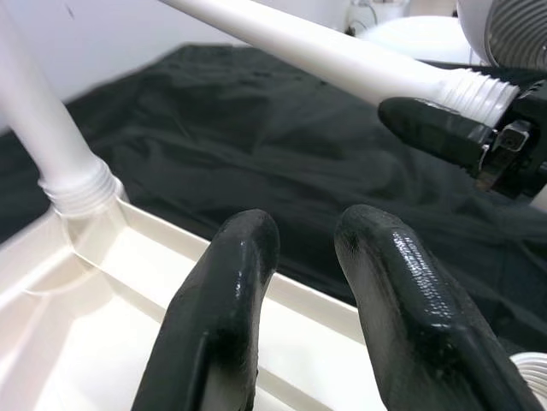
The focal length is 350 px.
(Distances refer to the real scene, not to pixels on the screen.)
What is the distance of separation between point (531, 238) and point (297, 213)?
0.200m

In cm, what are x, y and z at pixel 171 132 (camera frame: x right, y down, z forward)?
(-13.9, -9.9, 46.1)

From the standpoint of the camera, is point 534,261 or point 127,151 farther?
point 127,151

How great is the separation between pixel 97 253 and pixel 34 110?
111mm

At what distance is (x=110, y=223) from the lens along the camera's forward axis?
27.1 cm

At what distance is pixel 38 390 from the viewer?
20.8 centimetres

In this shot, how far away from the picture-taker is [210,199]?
0.346 meters

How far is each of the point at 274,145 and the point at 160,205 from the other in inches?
6.23

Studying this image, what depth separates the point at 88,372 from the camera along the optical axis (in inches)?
8.57

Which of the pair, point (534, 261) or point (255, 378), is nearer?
point (255, 378)

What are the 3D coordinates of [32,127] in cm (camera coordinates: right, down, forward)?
(-16.1, -5.2, 22.5)

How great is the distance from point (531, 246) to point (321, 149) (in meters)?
0.225

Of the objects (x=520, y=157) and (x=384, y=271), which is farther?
(x=520, y=157)

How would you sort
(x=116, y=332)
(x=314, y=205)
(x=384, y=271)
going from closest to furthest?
(x=384, y=271) < (x=116, y=332) < (x=314, y=205)

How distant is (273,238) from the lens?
0.290ft

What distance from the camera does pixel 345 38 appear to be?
8.39 inches

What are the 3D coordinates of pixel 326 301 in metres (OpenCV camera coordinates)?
(0.033, 0.060, 0.215)

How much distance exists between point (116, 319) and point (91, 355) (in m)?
0.027

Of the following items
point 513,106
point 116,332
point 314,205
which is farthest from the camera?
point 314,205

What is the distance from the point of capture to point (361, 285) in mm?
81

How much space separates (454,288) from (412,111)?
152mm

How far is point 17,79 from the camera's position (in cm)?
20.9

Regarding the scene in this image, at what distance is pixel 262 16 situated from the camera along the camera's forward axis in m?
0.233
